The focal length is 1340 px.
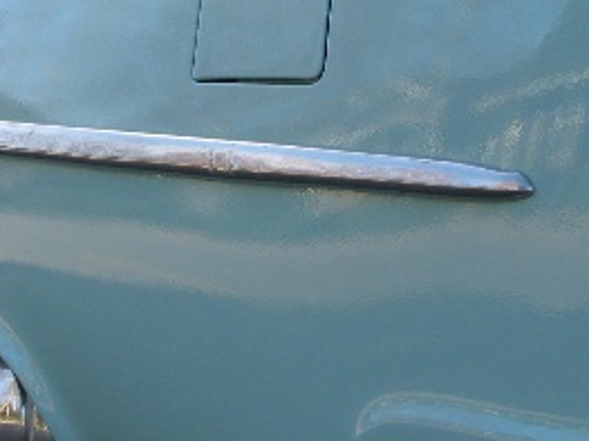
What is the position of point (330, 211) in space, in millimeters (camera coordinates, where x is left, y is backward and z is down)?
(-37, -1403, -10)

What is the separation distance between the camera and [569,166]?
4.08 feet

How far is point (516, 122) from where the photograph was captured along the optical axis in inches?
50.1

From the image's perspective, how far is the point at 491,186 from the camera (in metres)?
1.27

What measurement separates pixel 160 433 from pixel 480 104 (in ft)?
2.02

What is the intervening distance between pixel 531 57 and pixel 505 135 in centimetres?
8

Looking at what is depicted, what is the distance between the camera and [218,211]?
1.51m

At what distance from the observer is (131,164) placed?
160cm

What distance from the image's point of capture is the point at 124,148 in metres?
1.61

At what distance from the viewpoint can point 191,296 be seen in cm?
155

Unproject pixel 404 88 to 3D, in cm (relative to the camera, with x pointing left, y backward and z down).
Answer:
(-11, -135, -13)

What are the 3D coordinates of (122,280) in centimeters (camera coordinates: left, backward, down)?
(21, -164, 7)

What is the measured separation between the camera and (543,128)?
4.13ft

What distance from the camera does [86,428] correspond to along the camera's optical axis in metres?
1.75

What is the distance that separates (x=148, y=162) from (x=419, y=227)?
1.29ft
